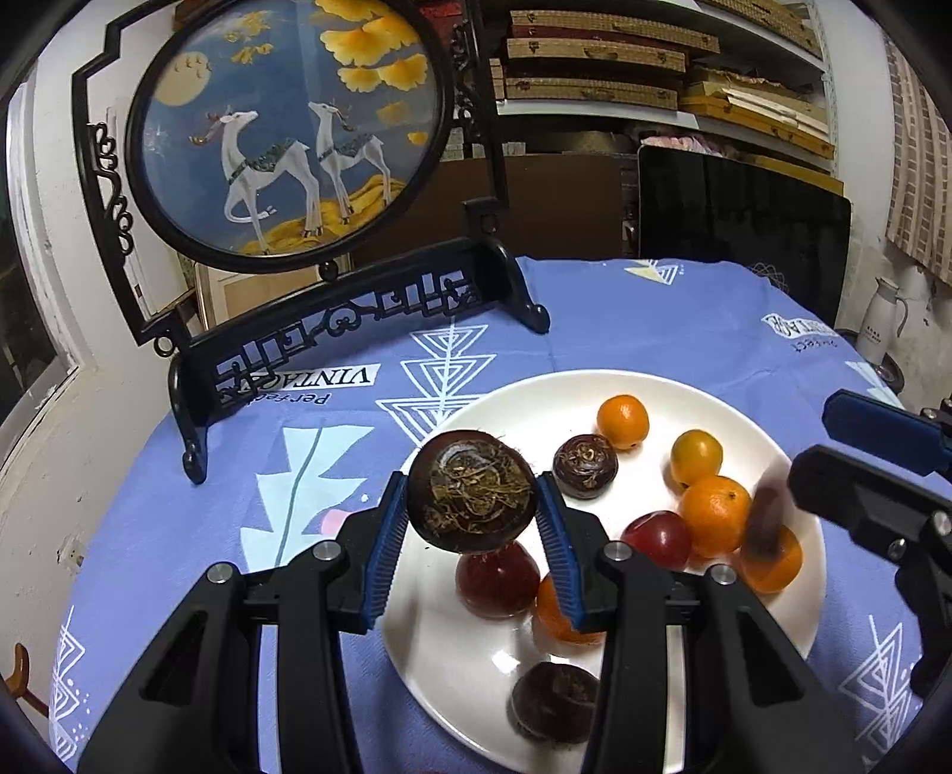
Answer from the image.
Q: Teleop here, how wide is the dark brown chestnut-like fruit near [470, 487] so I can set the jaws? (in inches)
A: About 1.6 inches
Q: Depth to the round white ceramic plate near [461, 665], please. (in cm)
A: About 13.4 centimeters
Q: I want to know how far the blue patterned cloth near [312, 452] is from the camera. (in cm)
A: About 27.0 centimeters
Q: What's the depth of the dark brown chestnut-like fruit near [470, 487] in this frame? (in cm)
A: About 10.3 centimeters
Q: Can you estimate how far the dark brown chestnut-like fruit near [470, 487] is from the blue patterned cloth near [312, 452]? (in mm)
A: About 210 millimeters
